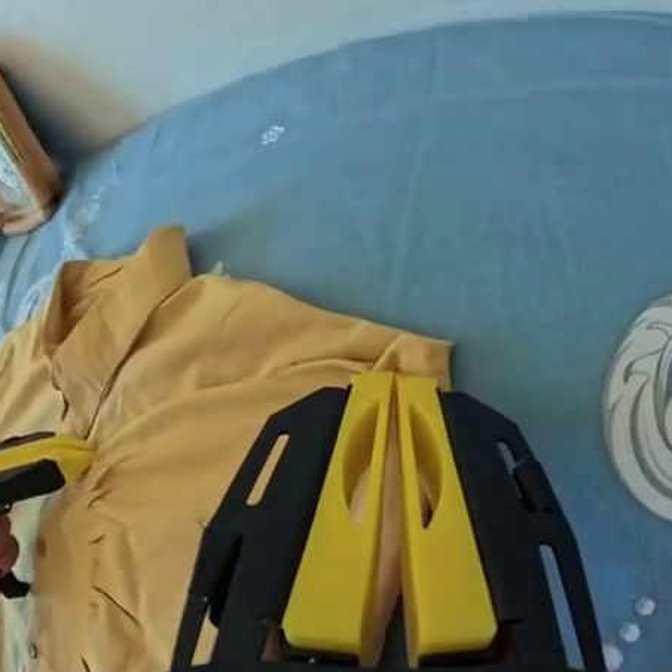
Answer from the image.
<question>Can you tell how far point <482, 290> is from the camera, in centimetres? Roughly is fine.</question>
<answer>20</answer>
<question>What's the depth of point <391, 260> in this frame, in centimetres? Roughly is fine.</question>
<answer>24</answer>
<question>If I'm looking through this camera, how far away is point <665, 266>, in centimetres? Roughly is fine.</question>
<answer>16</answer>
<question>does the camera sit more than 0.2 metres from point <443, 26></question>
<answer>yes</answer>
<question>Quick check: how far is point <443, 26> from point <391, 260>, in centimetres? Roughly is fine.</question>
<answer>27</answer>
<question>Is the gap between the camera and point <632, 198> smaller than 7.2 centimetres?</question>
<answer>no</answer>
